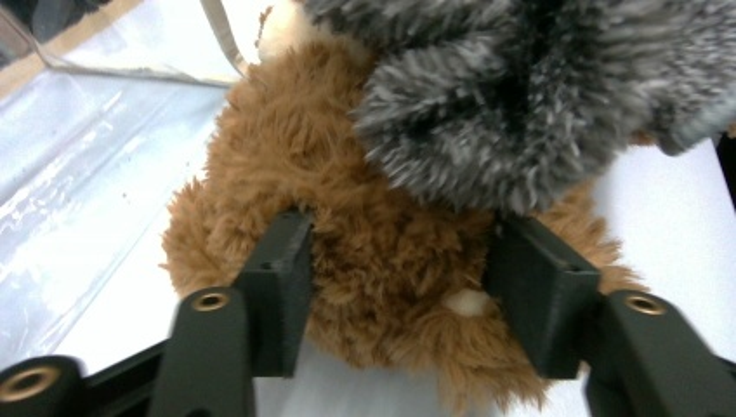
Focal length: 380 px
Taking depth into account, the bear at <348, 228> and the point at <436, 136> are 3.3 cm apart.
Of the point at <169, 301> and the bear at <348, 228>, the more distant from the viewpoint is the point at <169, 301>.
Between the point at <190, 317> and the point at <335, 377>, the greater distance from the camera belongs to the point at <335, 377>.
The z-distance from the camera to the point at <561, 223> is 10.0 cm.
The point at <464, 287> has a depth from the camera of 9.6 cm.
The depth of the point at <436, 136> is 7.2 cm.
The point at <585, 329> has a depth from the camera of 7.1 cm.
